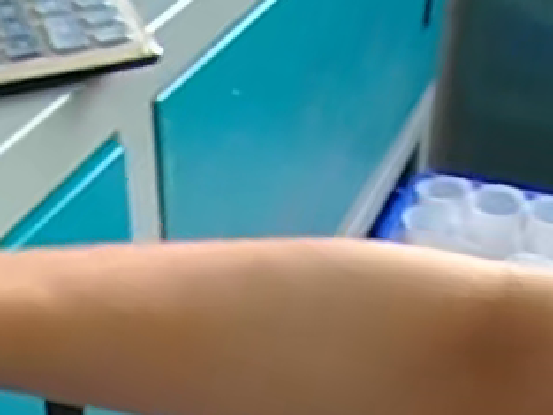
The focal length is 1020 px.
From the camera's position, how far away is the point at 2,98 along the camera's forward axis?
0.46 m

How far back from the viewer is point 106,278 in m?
0.32

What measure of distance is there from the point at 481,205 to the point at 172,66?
1.361 feet

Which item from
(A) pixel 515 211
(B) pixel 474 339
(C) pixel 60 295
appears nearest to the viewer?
(C) pixel 60 295

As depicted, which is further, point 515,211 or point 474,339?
point 515,211

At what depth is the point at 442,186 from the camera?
117.4 centimetres

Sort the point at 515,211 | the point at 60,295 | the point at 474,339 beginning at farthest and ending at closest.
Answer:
the point at 515,211, the point at 474,339, the point at 60,295

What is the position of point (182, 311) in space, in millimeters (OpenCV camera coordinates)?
(-30, 34, 328)

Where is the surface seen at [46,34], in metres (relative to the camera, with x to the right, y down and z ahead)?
(-0.109, -0.082, 0.481)

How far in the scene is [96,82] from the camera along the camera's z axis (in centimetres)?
48.6

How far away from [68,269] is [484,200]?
87.9 cm

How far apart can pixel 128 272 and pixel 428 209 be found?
84.8cm

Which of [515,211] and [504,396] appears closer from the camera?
[504,396]

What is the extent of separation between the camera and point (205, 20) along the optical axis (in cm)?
86.8

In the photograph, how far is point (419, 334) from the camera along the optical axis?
0.34m

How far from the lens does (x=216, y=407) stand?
34.5 cm

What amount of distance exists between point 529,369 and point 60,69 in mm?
254

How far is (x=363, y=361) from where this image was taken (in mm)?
345

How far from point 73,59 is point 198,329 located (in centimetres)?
19.0

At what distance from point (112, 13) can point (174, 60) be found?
40.8cm

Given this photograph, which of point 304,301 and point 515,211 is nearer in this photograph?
point 304,301

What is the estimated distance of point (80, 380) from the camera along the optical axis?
1.075 ft

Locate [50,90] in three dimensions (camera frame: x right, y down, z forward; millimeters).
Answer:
(-105, -54, 470)
